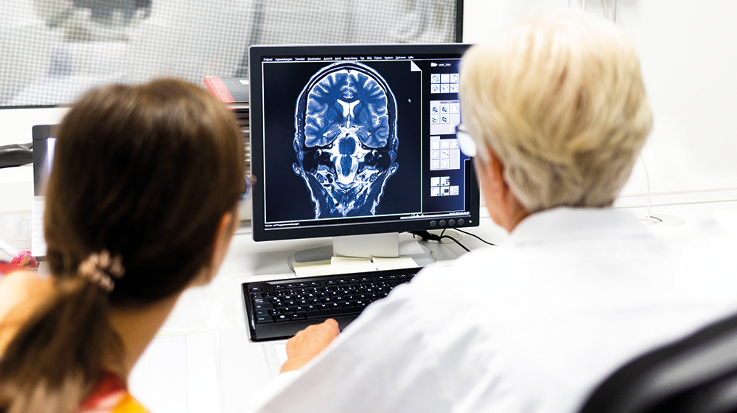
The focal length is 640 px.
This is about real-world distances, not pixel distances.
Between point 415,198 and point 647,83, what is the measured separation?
1.04m

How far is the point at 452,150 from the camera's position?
151cm

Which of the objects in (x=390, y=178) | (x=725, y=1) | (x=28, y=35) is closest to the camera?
(x=390, y=178)

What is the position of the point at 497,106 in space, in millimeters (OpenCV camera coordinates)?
(153, -118, 758)

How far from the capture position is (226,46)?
74.7 inches

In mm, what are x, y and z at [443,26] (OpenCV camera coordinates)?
(240, -577, 2059)

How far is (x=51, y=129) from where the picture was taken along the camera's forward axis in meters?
1.41

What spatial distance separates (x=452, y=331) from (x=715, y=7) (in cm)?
188

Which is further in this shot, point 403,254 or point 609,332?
point 403,254

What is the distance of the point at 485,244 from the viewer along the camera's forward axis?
1698mm

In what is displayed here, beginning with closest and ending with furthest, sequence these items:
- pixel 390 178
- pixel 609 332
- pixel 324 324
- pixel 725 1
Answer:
pixel 609 332
pixel 324 324
pixel 390 178
pixel 725 1

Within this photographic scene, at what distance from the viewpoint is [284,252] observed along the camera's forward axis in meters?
1.64

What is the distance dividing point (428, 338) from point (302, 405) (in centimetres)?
20

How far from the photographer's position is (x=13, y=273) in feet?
2.77

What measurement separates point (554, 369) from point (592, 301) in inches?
3.5

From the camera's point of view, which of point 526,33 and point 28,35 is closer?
point 526,33

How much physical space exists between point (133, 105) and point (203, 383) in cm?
52

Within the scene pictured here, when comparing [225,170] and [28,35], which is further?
[28,35]

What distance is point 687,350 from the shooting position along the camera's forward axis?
0.52 meters

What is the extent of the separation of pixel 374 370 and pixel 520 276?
0.20 meters

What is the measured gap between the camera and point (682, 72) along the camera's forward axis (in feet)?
6.85

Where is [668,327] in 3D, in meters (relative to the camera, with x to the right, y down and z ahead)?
(0.30, 0.12, 0.65)

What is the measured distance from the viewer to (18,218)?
5.15 feet
